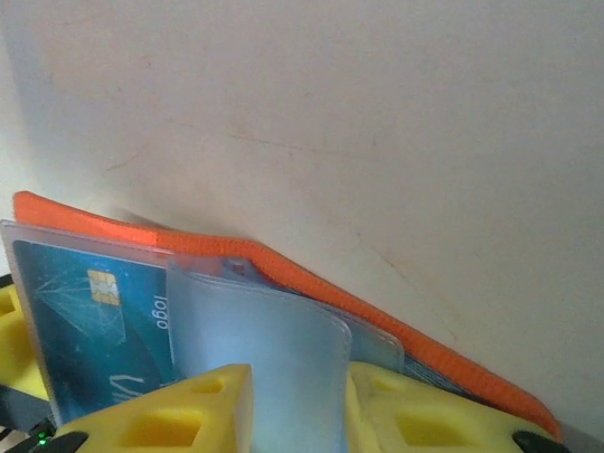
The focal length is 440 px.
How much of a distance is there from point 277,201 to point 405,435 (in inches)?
2.08

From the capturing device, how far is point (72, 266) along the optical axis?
12.0cm

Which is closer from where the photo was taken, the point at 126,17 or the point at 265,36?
the point at 265,36

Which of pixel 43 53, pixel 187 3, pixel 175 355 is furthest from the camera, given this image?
pixel 43 53

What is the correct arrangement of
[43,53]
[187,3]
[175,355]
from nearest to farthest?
[187,3], [175,355], [43,53]

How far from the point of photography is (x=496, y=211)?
66 millimetres

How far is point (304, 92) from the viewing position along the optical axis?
8.4cm

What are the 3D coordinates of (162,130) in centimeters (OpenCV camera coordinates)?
(-3.9, -2.7, 12.1)

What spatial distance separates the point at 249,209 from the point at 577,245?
0.068 meters

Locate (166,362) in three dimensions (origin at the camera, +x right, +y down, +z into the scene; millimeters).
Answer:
(-39, 39, 124)

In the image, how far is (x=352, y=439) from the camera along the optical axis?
84 millimetres

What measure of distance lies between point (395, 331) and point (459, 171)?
0.034 meters

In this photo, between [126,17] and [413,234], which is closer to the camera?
[413,234]

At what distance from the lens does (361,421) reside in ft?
0.240

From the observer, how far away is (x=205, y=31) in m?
0.097

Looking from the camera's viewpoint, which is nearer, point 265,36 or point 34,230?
point 265,36

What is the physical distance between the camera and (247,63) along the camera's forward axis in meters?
0.091

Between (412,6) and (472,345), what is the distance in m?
0.056

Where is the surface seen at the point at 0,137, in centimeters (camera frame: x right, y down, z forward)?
(-16.2, -4.8, 23.1)

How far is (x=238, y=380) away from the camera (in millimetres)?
81

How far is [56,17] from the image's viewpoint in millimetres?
144
